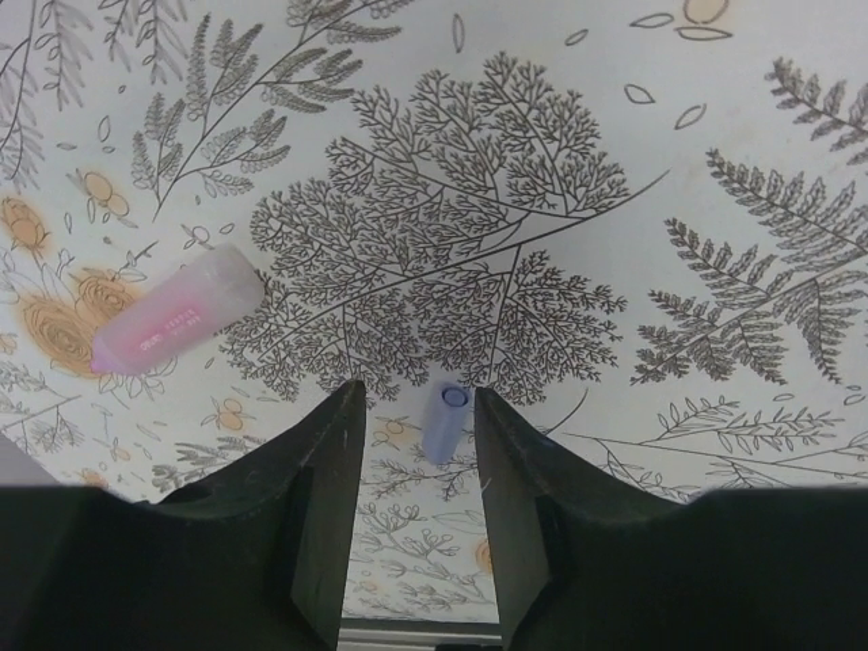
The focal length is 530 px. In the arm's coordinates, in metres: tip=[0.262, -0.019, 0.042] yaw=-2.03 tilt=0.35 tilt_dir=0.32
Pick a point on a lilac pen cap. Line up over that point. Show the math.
Lilac pen cap: pixel (448, 407)
Where the gripper would land: (441, 337)
Offset right in the image ≈ 0.004 m
Offset up in the image ≈ -0.026 m
Image right, in the arm's axes = (cos(yaw), sin(yaw)) = (cos(-2.03), sin(-2.03)) = (-0.443, -0.896)
Image up, in the arm's axes = (-sin(yaw), cos(yaw)) = (0.896, -0.443)
Move = offset right * image right + offset up * image up = 0.004 * (-0.443, -0.896) + (-0.026) * (0.896, -0.443) = (-0.025, 0.008) m
New position = tip + move = (0.262, -0.019) + (-0.025, 0.008) = (0.237, -0.011) m
Length of the move = sqrt((-0.025)^2 + 0.008^2) = 0.026 m
Lined up before the move (within 0.02 m)? 0.026 >= 0.02, so no
